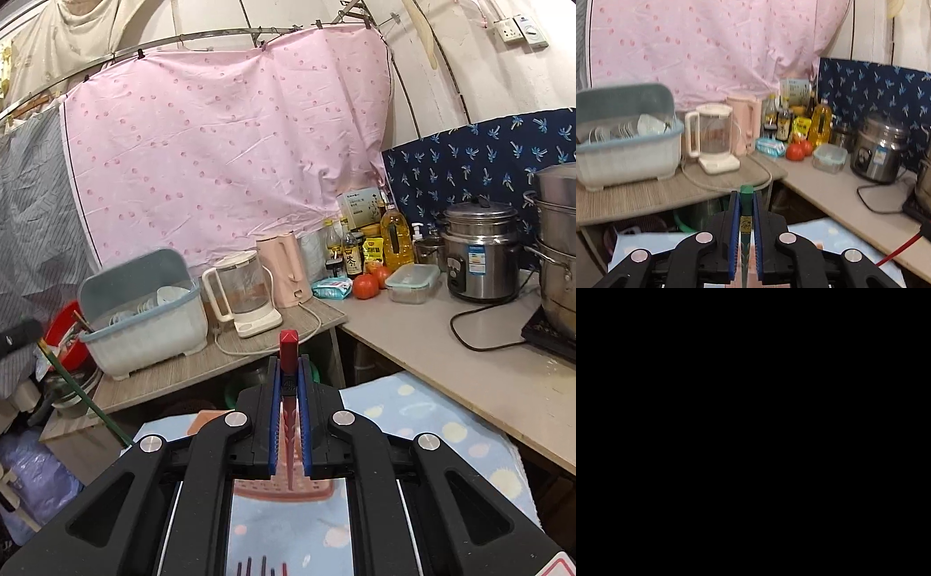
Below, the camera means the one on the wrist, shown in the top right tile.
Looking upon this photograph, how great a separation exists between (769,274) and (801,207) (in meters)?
0.931

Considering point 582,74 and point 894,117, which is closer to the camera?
point 582,74

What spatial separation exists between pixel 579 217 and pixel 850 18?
167.3 cm

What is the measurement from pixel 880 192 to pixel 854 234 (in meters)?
0.283

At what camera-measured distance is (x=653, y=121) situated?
727 millimetres

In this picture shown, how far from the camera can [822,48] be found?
122.3 cm

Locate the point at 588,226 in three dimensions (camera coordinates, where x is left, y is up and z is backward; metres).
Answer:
(0.541, -0.278, -0.503)

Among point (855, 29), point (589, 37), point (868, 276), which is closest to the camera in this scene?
point (868, 276)

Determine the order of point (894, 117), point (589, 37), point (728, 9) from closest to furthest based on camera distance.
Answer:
point (589, 37), point (728, 9), point (894, 117)

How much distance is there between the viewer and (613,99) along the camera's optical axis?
2.116ft

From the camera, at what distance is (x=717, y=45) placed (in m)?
0.872

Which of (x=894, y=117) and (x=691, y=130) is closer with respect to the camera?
(x=691, y=130)

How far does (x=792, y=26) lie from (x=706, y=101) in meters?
0.652

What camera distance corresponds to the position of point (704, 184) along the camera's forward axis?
69.7 cm

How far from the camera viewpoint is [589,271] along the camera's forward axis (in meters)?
0.516

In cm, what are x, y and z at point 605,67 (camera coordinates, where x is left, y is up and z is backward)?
(56.5, 29.3, -63.1)

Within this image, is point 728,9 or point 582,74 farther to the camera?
point 728,9

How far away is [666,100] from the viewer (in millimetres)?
715

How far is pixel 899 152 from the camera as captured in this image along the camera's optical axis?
2.432 feet

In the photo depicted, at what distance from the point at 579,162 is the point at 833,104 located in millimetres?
1352

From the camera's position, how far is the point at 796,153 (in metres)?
0.971

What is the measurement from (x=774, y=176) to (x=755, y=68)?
1.879ft

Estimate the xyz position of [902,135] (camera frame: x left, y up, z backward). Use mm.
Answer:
(-625, 32, -729)
